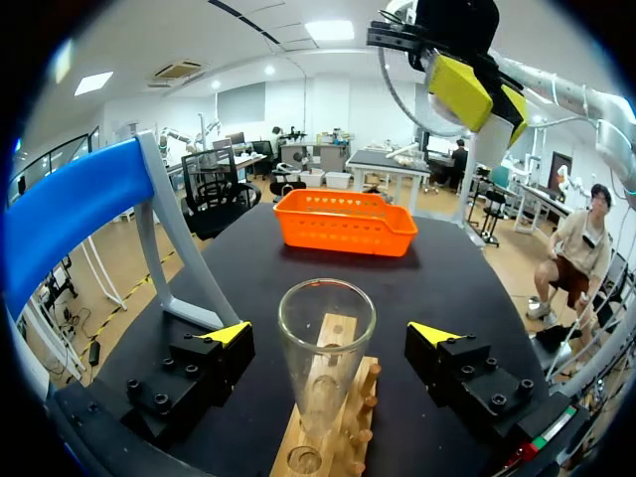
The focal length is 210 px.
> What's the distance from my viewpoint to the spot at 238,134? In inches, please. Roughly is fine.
Around 181 in.
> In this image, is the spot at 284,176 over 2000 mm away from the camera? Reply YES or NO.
YES.
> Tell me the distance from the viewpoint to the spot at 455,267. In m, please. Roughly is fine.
Around 0.40 m.
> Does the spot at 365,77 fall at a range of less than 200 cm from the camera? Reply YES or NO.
NO.
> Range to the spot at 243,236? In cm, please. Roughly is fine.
Around 49 cm.
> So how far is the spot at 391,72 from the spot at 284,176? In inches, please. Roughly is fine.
Around 139 in.
